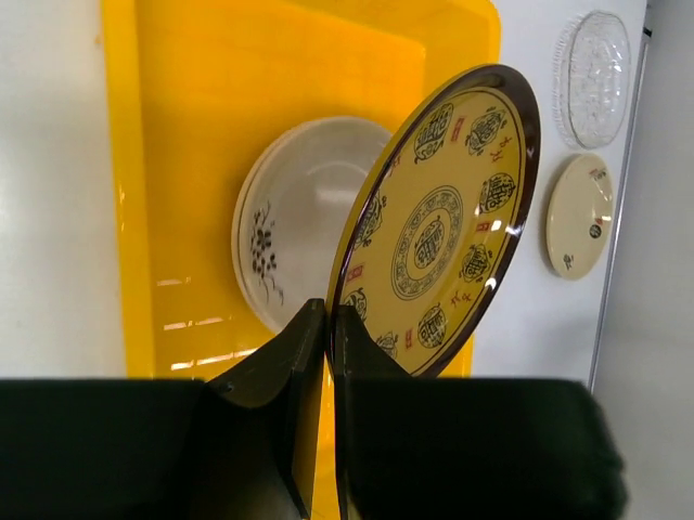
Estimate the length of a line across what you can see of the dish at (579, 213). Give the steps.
True size ≈ 15.2 cm
Opposite edges: (579, 156), (579, 277)
Size in the image = 277 − 156 = 121 px
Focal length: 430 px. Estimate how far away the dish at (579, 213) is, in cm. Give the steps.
Depth = focal length × true size / size in the image = 430 × 15.2 / 121 = 54.0 cm
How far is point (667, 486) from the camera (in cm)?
64.5
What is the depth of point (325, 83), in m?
0.285
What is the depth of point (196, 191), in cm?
24.6
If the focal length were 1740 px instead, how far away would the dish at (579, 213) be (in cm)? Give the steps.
Depth = focal length × true size / size in the image = 1740 × 15.2 / 121 = 218.6 cm
